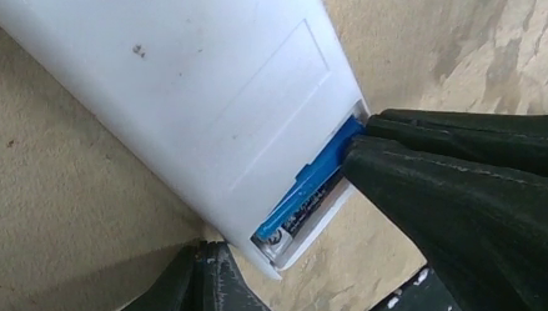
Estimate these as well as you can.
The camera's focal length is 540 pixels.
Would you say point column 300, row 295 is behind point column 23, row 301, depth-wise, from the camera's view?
Yes
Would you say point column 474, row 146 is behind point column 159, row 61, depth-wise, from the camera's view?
Yes
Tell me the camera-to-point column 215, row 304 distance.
3.9 inches
